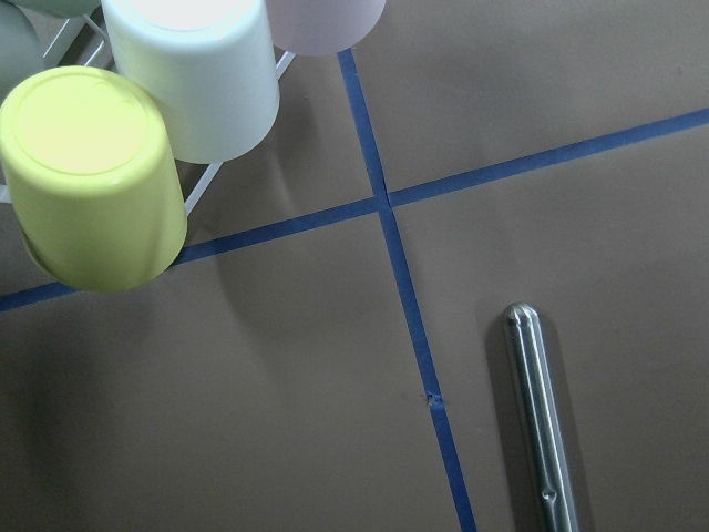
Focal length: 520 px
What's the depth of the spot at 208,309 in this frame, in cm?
33.8
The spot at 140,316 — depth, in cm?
33.9
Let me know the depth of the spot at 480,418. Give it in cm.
33.6
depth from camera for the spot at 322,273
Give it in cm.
33.6
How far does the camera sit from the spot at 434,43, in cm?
32.9
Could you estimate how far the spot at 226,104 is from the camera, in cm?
21.3
